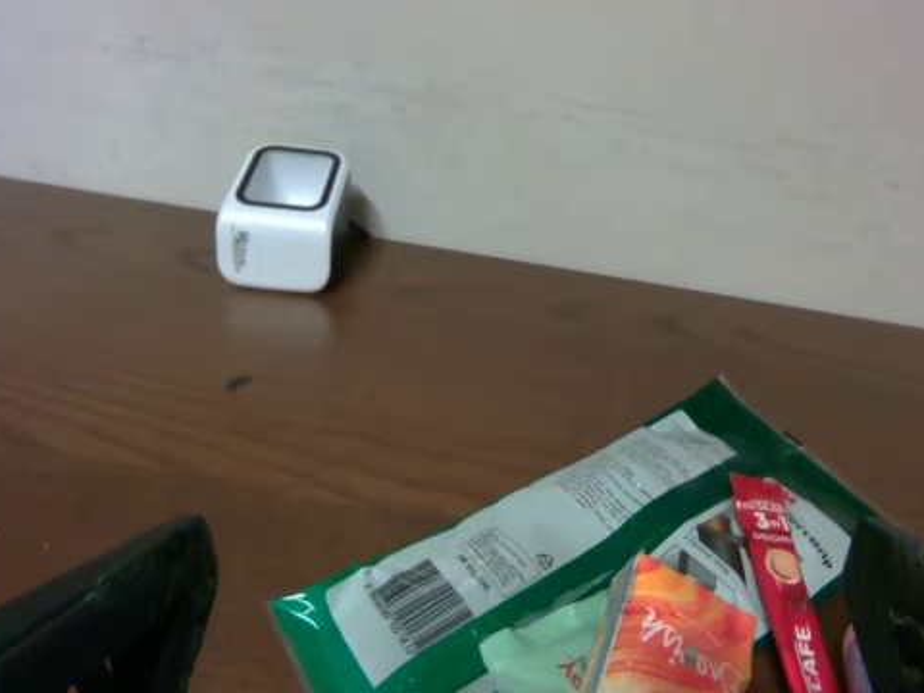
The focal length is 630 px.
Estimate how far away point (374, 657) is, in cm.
23.8
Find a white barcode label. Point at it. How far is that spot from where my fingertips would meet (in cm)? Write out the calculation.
Where the fingertips would meet: at (522, 573), depth ≈ 9.5 cm
White barcode label: at (420, 603), depth ≈ 25.9 cm
Forward = object depth − fingertip depth = 25.9 − 9.5 = 16.4 cm
Right of the fingertips ≈ -4.3 cm
Down from the fingertips ≈ 7.3 cm
Distance = √(forward² + right² + down²) = √(16.4² + (-4.3)² + 7.3²) = 18.5 cm
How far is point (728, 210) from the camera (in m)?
0.579
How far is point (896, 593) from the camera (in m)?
0.079
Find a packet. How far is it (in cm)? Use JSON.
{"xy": [757, 491], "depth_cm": 31.4}
